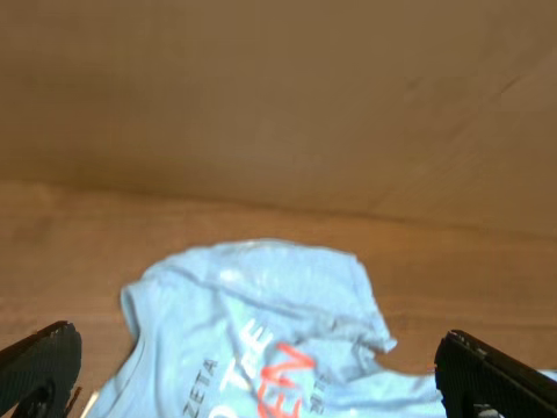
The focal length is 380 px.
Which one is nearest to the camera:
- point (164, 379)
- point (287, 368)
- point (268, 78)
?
point (268, 78)

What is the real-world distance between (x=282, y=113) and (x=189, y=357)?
26.8 centimetres

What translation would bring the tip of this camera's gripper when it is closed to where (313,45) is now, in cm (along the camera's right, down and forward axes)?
(3.4, -16.6, 21.2)

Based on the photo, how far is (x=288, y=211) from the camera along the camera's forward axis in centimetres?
54.5

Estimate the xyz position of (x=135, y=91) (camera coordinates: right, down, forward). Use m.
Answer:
(-0.127, -0.104, 0.327)

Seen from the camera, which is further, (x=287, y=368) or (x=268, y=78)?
(x=287, y=368)

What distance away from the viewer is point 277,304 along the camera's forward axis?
17.84 inches

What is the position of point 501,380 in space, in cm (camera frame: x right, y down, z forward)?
(4.2, 3.3, 7.3)

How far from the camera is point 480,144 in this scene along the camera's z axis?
1.492ft

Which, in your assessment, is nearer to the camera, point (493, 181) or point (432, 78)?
point (432, 78)

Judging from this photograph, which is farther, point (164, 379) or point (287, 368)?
point (287, 368)

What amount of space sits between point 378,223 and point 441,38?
1.070 ft

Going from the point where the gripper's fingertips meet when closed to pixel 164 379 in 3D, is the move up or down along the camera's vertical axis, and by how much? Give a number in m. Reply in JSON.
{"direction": "down", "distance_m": 0.136}

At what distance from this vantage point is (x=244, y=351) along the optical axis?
1.354 ft

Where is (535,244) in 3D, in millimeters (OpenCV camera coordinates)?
(474, 65, 711)

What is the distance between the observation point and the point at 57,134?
14.29 inches

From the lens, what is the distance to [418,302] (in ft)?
1.78

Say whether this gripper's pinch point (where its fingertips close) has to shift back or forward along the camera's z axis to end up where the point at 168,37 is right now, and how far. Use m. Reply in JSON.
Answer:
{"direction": "forward", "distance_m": 0.190}

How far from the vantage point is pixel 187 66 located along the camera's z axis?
310mm

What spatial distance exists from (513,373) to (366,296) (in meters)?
0.45

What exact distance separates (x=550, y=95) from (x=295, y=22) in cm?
28.5

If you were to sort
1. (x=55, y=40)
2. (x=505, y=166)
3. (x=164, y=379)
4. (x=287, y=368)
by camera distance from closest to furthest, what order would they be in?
(x=55, y=40) → (x=164, y=379) → (x=287, y=368) → (x=505, y=166)

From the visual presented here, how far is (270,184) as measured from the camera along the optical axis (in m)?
0.48

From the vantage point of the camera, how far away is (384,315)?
1.670 ft

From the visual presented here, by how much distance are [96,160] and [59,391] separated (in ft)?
1.21

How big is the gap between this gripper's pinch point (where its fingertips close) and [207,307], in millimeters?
348

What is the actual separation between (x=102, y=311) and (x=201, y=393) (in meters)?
0.13
